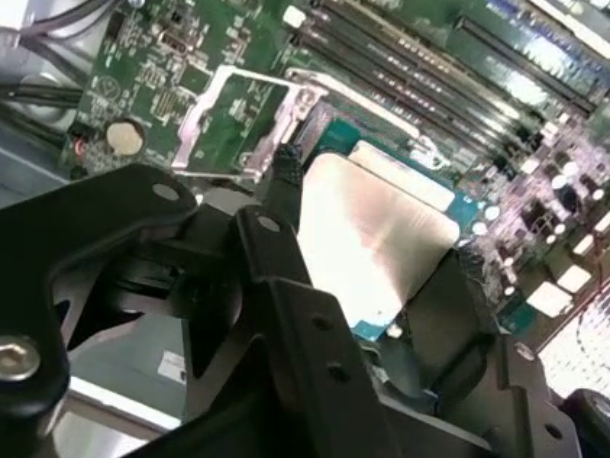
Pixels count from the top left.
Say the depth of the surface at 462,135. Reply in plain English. It's about 326 mm away.
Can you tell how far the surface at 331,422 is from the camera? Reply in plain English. About 67 mm from the camera.
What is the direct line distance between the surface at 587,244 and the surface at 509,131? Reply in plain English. 85 mm
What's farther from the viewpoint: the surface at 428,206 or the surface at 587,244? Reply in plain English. The surface at 587,244 is the more distant one.
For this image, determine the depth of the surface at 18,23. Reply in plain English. About 232 mm.
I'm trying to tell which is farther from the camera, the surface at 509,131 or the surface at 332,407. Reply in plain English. The surface at 509,131 is the farther one.
